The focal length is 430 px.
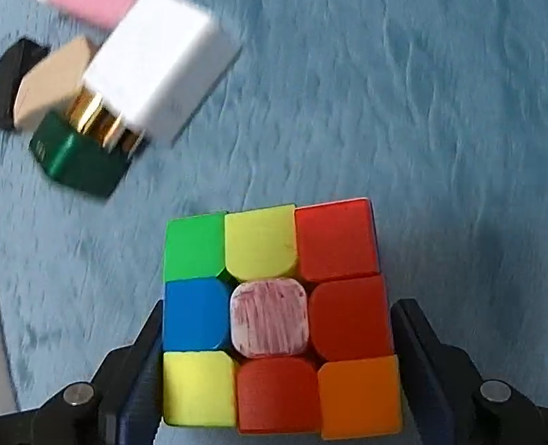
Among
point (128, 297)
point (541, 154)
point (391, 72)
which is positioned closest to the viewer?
point (541, 154)

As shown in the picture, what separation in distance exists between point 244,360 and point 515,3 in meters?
0.165

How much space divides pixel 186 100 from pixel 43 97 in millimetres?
88

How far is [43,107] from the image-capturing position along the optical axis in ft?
0.648

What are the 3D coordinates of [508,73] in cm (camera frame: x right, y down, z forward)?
(8.8, -5.5, 13.6)

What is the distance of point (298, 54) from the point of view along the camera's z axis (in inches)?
6.70

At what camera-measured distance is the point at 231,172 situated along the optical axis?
0.174 metres

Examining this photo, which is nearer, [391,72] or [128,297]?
[391,72]

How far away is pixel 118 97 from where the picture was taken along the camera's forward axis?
16.6 cm

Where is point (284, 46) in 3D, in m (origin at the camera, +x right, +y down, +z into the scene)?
(0.004, -0.076, 0.173)

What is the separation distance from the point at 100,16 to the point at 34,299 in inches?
6.25

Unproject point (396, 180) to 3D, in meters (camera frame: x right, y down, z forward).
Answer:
(0.044, -0.015, 0.148)

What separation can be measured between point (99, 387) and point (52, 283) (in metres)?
0.148

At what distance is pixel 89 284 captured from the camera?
0.194 metres

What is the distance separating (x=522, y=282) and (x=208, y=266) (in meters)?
0.103

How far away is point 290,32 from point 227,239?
0.377 ft

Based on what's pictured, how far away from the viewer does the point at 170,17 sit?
16.3 centimetres

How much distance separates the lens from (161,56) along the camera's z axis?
16.1cm

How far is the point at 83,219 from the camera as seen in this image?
202 mm

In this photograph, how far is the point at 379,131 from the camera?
0.501ft

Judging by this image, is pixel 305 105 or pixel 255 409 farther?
pixel 305 105

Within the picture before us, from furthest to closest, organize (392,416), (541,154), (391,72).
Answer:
(391,72)
(541,154)
(392,416)

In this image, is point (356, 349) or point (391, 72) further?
point (391, 72)
